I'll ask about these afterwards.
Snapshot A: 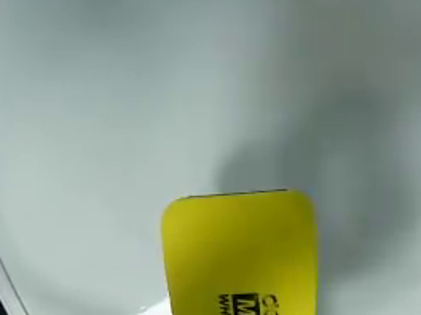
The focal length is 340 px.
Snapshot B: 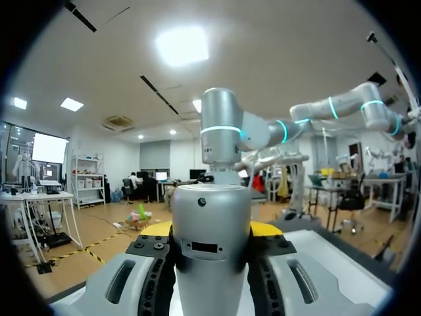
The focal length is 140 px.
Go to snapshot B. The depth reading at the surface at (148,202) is 171.7 in.
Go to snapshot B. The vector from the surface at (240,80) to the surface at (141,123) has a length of 121.5 in.
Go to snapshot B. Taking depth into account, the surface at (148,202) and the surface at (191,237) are 197.8 in apart.
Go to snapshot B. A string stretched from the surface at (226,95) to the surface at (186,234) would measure 12.8 in.
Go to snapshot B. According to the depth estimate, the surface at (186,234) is 2.8 in from the camera.
